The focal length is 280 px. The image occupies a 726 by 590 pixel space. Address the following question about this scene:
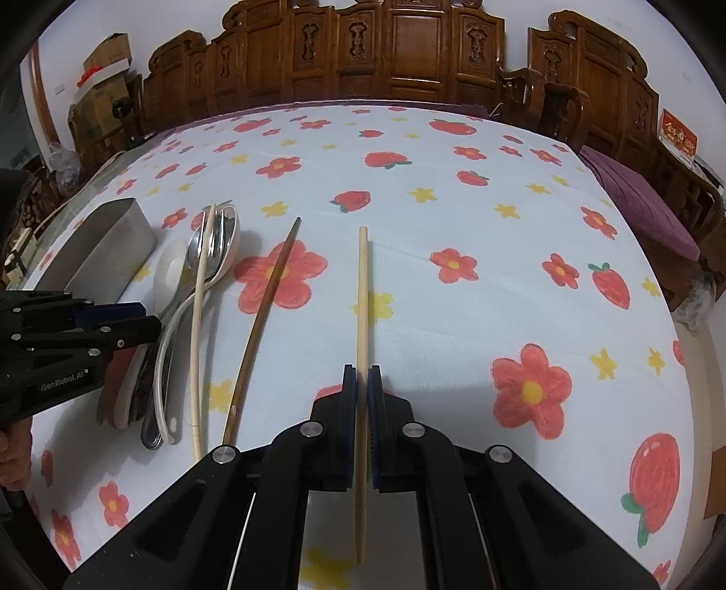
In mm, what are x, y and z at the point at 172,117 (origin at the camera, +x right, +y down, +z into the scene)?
(-1173, -1172, 1130)

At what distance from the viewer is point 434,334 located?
156 millimetres

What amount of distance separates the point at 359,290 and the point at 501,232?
0.133 m

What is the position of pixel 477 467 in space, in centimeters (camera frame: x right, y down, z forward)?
(3.4, 4.7, 6.7)

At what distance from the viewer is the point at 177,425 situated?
0.414 ft

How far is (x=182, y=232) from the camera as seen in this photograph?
23.6 centimetres

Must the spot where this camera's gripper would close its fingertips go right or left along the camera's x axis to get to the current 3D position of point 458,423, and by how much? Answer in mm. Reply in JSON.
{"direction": "right", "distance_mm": 48}

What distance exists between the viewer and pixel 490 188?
25.1 centimetres

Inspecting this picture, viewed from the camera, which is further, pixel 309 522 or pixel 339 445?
pixel 309 522

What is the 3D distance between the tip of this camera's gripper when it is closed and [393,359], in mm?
26

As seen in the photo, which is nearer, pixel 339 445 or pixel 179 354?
pixel 339 445

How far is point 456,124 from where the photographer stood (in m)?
0.383

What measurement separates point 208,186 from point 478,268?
321 mm

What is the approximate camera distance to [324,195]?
0.248 m

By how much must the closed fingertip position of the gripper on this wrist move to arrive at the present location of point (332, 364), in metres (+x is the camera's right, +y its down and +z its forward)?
(-0.017, -0.005, 0.019)

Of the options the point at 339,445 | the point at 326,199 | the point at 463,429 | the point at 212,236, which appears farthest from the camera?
the point at 326,199

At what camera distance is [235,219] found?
185 mm

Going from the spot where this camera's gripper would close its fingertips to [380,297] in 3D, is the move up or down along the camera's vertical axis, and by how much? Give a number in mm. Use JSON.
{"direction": "up", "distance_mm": 42}

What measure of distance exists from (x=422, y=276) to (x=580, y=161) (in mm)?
453

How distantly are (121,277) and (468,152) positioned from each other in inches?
16.59

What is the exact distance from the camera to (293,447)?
0.231 ft

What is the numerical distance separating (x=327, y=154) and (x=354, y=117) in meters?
0.174

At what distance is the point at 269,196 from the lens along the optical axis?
0.837ft

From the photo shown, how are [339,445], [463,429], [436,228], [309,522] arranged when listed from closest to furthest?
1. [339,445]
2. [309,522]
3. [463,429]
4. [436,228]

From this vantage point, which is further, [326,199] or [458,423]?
[326,199]

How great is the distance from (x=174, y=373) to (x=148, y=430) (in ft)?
0.141

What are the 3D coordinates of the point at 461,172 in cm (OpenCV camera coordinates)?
(11.1, -14.8, 27.0)
